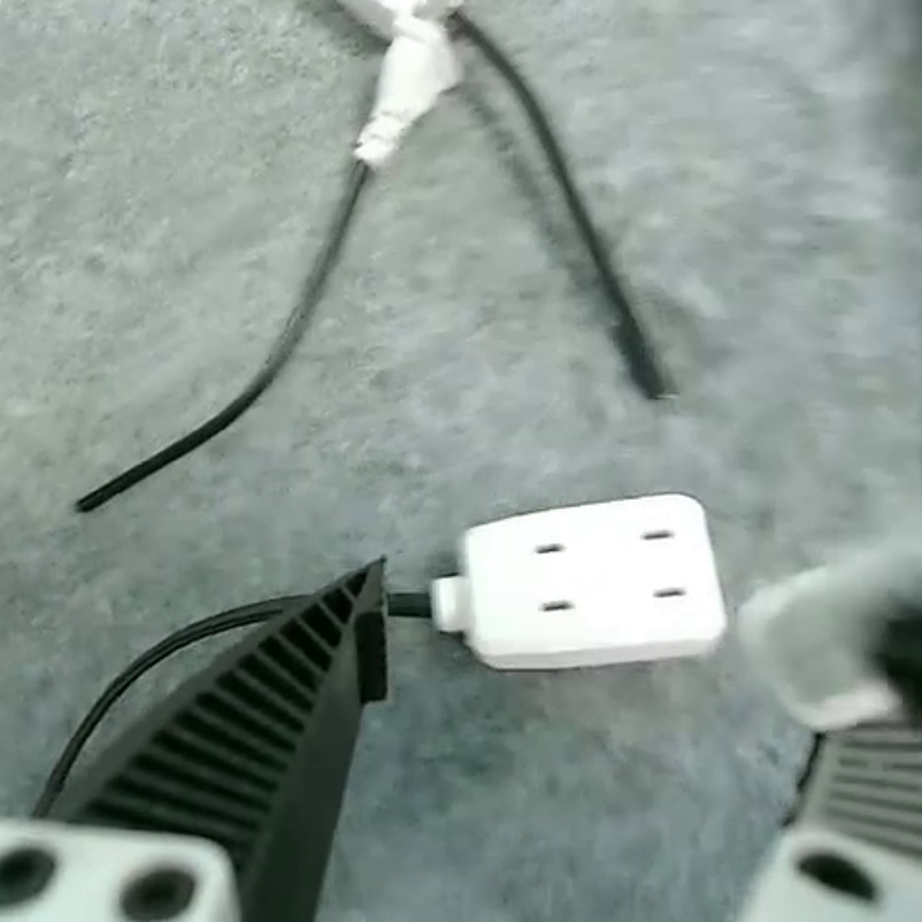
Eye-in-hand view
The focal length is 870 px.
What's the minimum gripper opening that fits around the white outlet block seen at [590, 582], in mm? 32
In the real world, how long is the white outlet block seen at [590, 582], in mm? 58
What is the depth value of the white outlet block seen at [590, 582], in mm? 173
